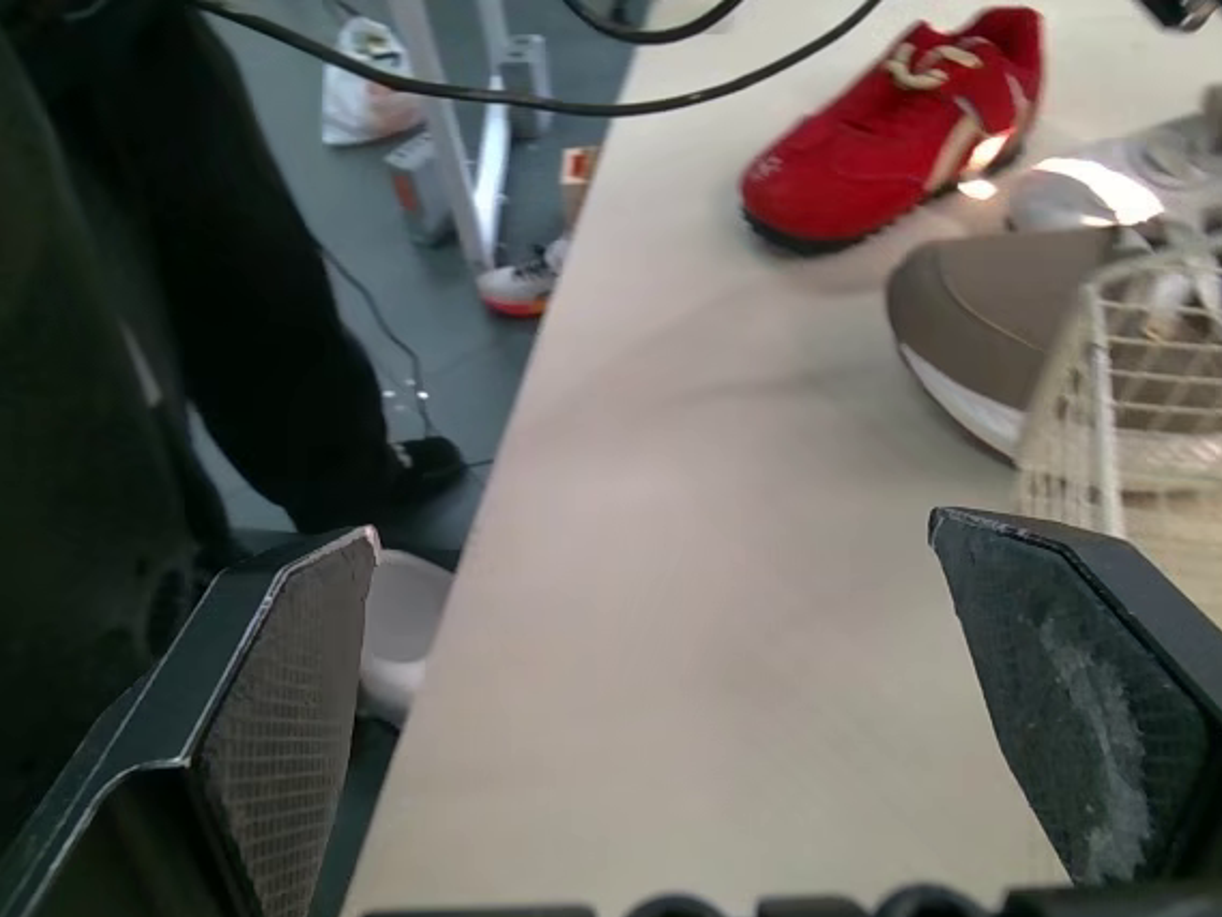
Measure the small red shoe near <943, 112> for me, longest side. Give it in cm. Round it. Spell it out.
fifteen centimetres

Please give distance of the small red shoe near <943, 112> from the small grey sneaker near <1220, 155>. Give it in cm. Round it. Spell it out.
eleven centimetres

